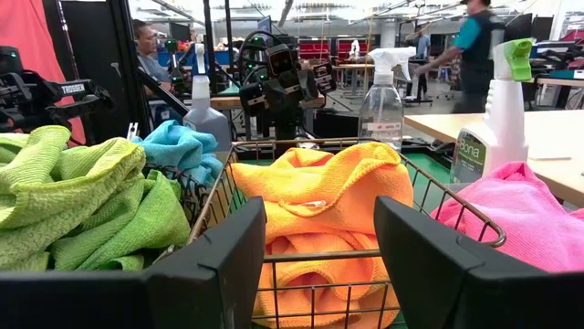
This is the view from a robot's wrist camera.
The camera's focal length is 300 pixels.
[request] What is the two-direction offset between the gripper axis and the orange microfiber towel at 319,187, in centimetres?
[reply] 1.9 to the right / 7.5 down
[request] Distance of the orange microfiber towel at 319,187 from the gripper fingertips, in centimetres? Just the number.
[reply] 19.8
